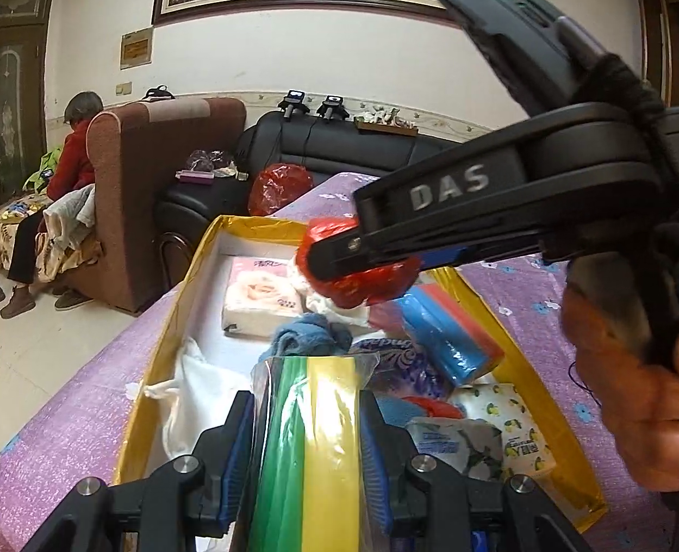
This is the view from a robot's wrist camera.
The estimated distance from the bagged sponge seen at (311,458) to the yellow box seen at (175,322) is 0.124 meters.
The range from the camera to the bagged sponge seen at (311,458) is 0.093 meters.
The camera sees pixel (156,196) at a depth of 1.246 meters.
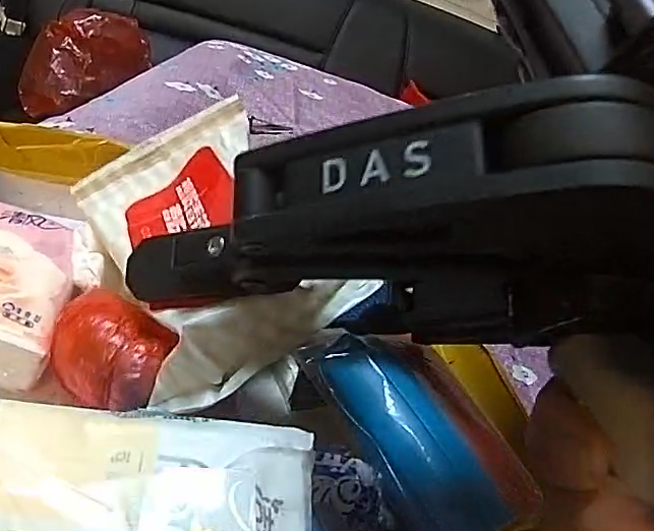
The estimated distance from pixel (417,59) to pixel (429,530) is 1.511 meters.
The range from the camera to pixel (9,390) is 0.168 meters.
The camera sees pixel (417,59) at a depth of 1.536 meters.
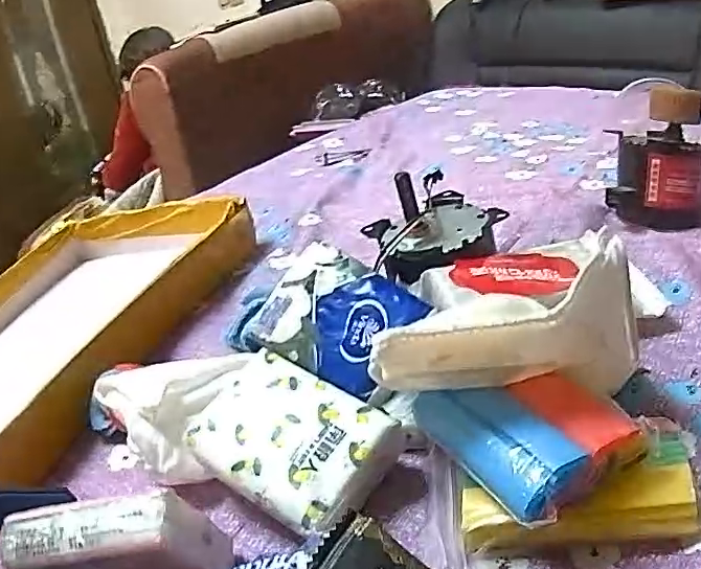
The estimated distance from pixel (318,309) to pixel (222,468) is 0.082 meters.
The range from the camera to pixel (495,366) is 0.207 meters.
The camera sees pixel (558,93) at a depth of 0.777 meters.
